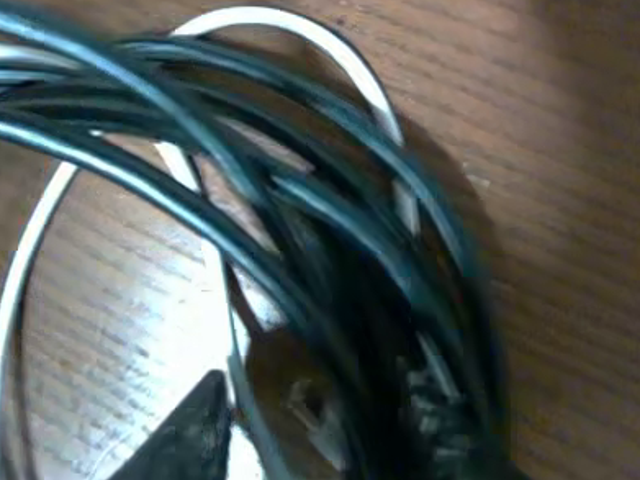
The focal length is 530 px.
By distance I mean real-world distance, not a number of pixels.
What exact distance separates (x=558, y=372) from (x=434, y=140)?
0.048 meters

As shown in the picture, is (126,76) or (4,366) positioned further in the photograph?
(4,366)

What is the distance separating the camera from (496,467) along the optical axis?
0.066 m

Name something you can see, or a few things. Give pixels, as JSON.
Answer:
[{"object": "white strand", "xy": [275, 22]}]

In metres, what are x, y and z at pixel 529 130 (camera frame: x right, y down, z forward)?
(0.038, -0.020, 0.097)

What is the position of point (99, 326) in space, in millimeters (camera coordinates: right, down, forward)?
(-46, 18, 109)

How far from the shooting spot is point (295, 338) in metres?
0.102

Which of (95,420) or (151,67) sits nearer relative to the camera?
(151,67)

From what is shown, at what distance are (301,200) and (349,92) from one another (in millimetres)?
25

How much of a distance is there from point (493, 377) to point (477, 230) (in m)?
0.026

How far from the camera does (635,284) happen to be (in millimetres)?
95

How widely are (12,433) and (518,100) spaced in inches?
4.85

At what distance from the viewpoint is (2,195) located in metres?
0.112

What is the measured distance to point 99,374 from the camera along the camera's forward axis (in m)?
0.109

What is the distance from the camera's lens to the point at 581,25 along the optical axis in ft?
0.312

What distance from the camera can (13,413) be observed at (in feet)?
0.368

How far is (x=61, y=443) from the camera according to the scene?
0.363 feet
